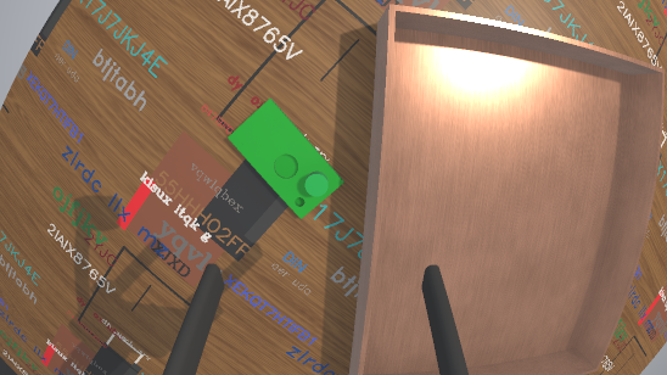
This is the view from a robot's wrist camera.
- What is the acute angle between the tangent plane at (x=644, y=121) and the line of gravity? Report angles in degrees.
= 0
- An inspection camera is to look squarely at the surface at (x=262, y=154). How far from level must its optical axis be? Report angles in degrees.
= 90
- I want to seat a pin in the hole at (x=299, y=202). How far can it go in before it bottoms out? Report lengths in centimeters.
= 0.7
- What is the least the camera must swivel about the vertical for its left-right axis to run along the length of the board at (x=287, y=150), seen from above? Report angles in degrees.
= 49
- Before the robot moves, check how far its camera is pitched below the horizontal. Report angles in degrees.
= 77
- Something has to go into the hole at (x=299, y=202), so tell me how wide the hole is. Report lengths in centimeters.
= 0.8
